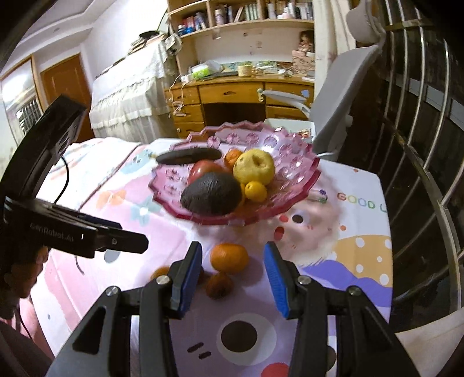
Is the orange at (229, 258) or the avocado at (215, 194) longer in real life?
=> avocado
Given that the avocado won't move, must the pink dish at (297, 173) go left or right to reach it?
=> left
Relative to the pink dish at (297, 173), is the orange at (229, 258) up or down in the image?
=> down
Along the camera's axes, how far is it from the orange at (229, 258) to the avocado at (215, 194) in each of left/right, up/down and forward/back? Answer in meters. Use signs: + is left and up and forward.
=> [+0.015, +0.071, +0.001]
